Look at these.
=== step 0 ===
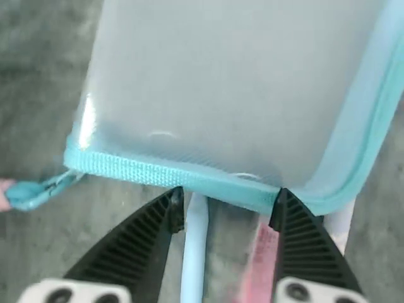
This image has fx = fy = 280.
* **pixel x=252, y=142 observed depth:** 14 centimetres
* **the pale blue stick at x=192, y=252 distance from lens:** 15 centimetres
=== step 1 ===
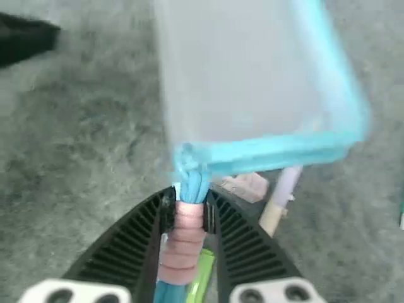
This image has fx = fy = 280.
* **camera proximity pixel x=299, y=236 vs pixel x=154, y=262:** pixel x=154, y=262
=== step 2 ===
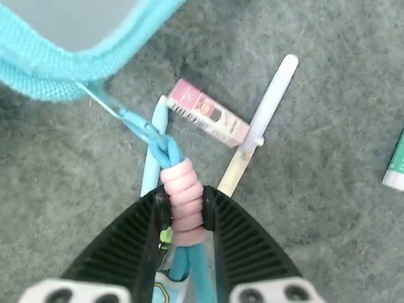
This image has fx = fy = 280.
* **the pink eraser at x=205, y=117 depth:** 19 centimetres
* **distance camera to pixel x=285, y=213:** 23 centimetres
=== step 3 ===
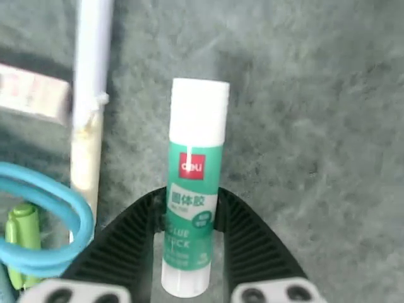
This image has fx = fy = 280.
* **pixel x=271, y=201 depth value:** 15 centimetres
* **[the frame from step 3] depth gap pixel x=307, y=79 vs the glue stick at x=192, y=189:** 3 centimetres
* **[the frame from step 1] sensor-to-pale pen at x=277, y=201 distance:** 22 centimetres
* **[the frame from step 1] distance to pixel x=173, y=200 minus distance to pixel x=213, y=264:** -7 centimetres
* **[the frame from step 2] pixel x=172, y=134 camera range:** 21 centimetres
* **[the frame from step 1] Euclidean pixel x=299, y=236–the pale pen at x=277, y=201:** 3 centimetres
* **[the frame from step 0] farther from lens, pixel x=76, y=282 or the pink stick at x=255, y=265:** the pink stick at x=255, y=265
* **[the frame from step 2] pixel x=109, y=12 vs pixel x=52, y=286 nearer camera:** pixel x=52, y=286
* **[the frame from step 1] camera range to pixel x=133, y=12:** 23 centimetres
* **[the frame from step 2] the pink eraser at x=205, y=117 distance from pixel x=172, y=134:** 3 centimetres
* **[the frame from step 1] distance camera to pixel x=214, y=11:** 23 centimetres
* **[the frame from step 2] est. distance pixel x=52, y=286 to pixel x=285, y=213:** 18 centimetres
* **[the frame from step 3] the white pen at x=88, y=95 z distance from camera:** 13 centimetres
